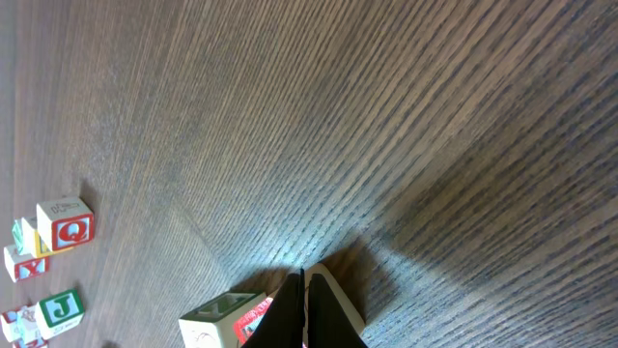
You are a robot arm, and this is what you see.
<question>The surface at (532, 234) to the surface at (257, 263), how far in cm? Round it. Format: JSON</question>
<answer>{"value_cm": 11}</answer>
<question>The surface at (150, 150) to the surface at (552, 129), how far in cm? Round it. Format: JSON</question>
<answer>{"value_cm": 19}</answer>
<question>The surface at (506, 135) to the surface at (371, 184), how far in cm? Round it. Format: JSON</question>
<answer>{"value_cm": 4}</answer>
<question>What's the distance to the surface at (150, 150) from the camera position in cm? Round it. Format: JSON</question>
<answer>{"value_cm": 19}</answer>
